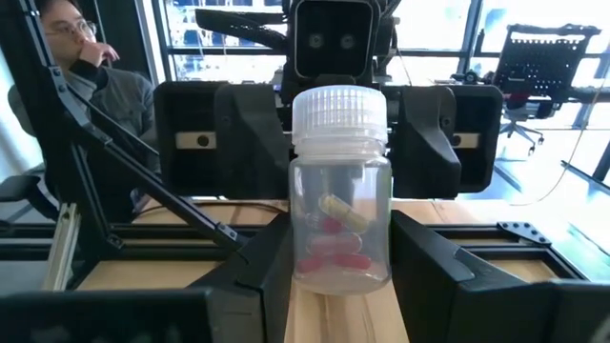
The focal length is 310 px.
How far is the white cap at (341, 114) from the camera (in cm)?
9.7
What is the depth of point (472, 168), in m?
0.17
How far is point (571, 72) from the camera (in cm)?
197.0
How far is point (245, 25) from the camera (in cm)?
18.9
